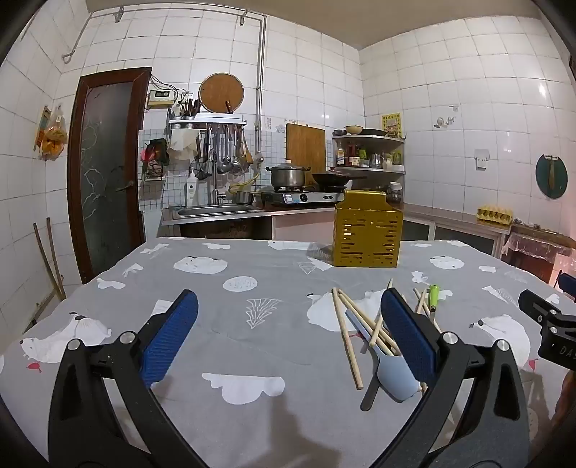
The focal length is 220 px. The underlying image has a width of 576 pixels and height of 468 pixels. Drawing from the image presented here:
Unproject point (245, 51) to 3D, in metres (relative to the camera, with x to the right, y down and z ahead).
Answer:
(-0.372, -1.566, 1.473)

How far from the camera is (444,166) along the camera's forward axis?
1.588 m

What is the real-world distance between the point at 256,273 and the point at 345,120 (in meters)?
2.243

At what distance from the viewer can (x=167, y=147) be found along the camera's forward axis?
4.139 ft

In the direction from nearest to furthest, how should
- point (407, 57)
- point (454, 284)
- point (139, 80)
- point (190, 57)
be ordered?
point (454, 284) < point (139, 80) < point (190, 57) < point (407, 57)

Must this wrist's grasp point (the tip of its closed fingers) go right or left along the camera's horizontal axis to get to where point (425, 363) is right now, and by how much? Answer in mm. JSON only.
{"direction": "right", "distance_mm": 49}

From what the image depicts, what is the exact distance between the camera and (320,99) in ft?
6.424

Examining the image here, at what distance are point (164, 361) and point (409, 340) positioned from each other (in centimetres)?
9.8

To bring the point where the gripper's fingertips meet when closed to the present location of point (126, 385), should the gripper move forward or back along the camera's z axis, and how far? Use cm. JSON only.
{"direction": "back", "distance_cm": 9.2}

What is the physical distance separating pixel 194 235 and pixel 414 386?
1196mm

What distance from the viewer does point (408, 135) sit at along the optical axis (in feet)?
6.096

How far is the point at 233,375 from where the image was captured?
183 millimetres

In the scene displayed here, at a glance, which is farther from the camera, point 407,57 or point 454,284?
point 407,57

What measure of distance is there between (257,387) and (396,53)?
285.5 centimetres

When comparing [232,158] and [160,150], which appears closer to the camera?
[160,150]

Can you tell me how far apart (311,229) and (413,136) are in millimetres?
1454

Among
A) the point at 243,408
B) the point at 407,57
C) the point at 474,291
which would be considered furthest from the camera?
the point at 407,57

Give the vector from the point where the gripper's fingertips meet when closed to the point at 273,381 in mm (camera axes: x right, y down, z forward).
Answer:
(-14, 113, 48)

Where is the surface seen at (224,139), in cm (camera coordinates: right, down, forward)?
(-48.2, -67.7, 154.2)

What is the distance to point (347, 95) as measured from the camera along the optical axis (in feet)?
6.943

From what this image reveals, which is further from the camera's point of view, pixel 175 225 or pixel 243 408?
pixel 175 225

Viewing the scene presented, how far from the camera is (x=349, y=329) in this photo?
261 mm

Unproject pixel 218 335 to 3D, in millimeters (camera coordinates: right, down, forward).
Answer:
(-86, 131, 243)

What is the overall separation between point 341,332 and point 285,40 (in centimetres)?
242.4

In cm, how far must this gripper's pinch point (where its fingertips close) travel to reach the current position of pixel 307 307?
20.7

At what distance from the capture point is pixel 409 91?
170.3 centimetres

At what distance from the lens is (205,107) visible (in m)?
1.435
